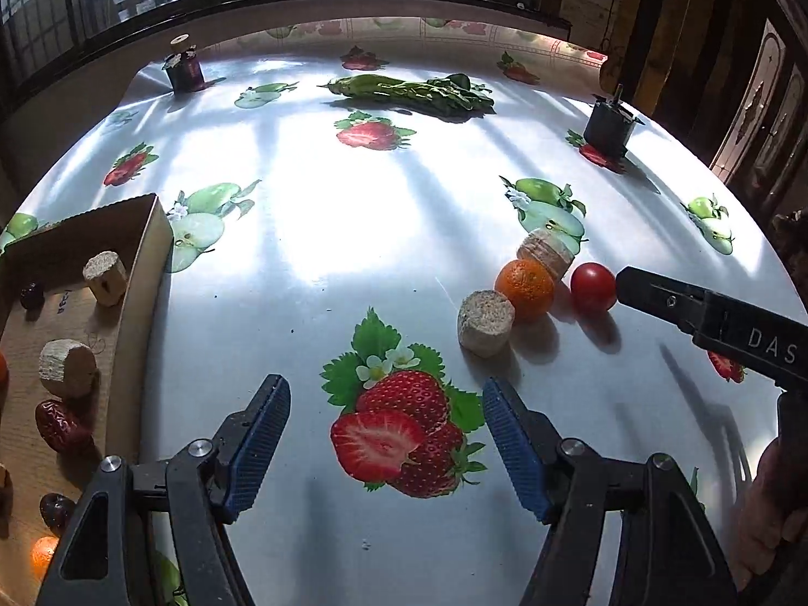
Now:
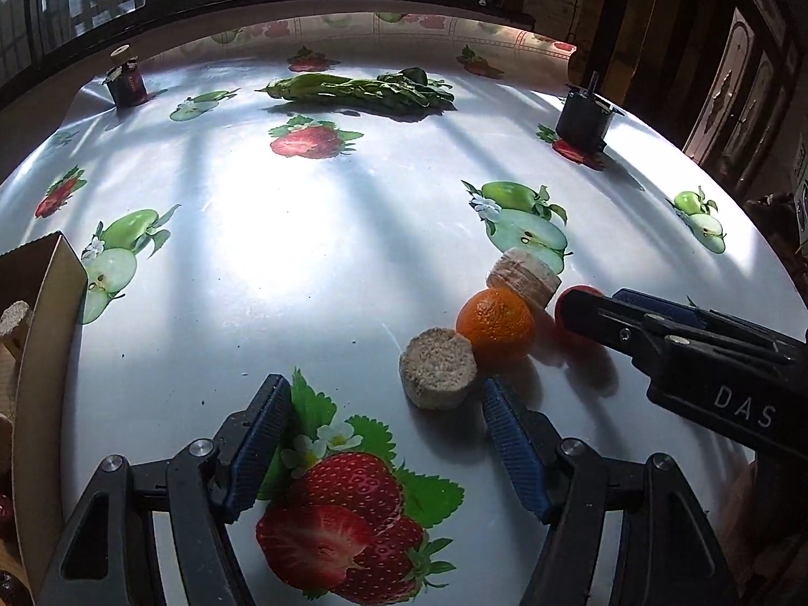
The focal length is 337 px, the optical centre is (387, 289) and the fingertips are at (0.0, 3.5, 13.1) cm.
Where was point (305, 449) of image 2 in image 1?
[376, 366]
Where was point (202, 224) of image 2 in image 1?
[281, 197]
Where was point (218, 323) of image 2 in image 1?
[303, 272]
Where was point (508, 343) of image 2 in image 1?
[533, 301]
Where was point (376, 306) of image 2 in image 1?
[431, 265]
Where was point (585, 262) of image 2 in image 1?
[599, 247]
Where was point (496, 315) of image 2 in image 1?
[524, 279]
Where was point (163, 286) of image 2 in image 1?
[253, 243]
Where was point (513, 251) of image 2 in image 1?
[538, 231]
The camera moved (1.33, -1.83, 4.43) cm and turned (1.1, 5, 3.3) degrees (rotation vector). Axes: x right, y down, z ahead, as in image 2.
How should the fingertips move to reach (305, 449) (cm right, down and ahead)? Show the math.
Match in image 1: (376, 366)
Lens distortion: too large to triangulate
Estimated depth ~ 11.1 cm
Right of the camera ~ -3.0 cm
Down from the camera ~ 5.9 cm
From the fingertips = (right, down, depth) - fingertips = (-3.0, 5.9, 11.1) - (0.0, 3.5, 13.1) = (-3.0, 2.4, -2.0) cm
If I closed now, would that point be between the fingertips? no
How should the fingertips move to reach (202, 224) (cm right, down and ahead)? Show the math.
Match in image 1: (281, 197)
Lens distortion: too large to triangulate
Estimated depth ~ 17.8 cm
Right of the camera ~ -11.1 cm
Down from the camera ~ -4.0 cm
From the fingertips = (right, down, depth) - fingertips = (-11.1, -4.0, 17.8) - (0.0, 3.5, 13.1) = (-11.1, -7.5, 4.7) cm
If I closed now, would that point be between the fingertips? no
